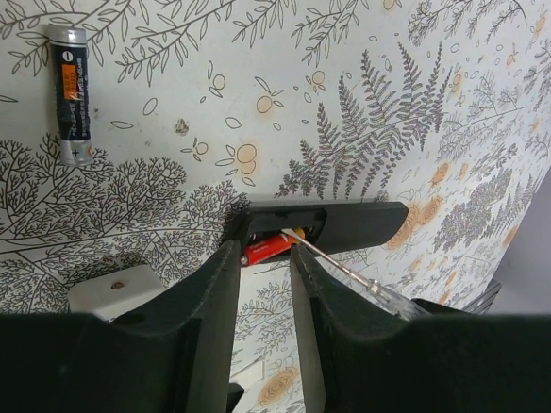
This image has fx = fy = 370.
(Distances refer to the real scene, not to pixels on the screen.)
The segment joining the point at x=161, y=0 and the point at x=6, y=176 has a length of 7.7 cm.
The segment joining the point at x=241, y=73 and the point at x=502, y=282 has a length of 71.7 cm.
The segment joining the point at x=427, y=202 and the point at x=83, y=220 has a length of 28.2 cm.
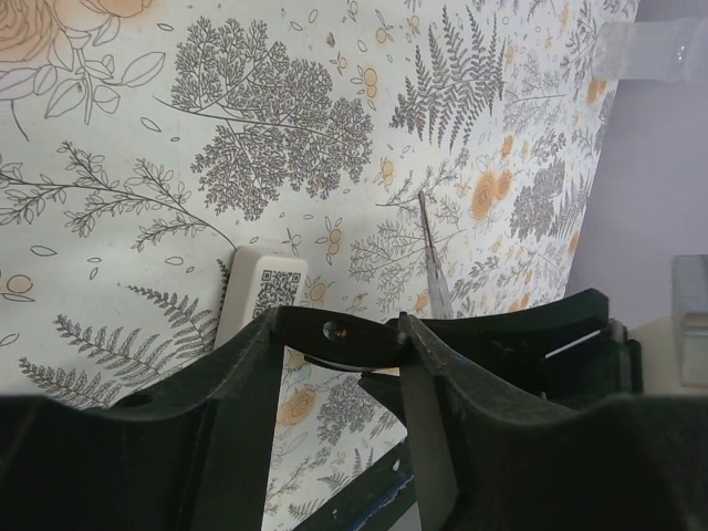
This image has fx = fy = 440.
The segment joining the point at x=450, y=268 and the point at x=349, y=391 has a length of 14.9 cm.
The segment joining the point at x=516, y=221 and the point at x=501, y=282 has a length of 7.3 cm.
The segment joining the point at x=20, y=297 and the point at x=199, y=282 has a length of 7.2 cm.
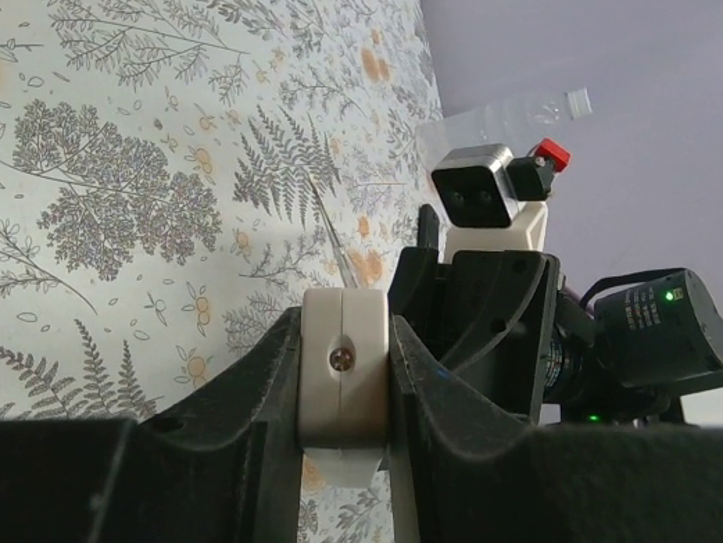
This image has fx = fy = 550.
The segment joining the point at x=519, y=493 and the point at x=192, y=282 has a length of 29.8 cm.
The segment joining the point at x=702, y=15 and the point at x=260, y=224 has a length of 68.8 cm.
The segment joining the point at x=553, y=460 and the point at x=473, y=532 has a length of 2.3 cm.
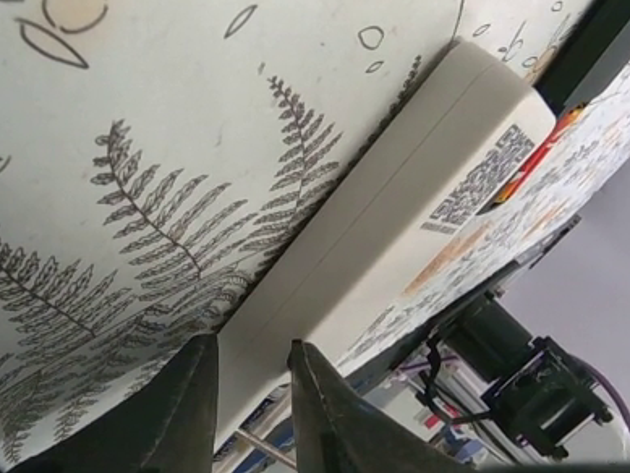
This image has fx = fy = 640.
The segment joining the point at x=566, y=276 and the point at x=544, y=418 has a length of 33.7 cm.
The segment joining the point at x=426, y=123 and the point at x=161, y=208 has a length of 6.2 cm.
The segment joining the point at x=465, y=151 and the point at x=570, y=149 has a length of 26.2 cm.
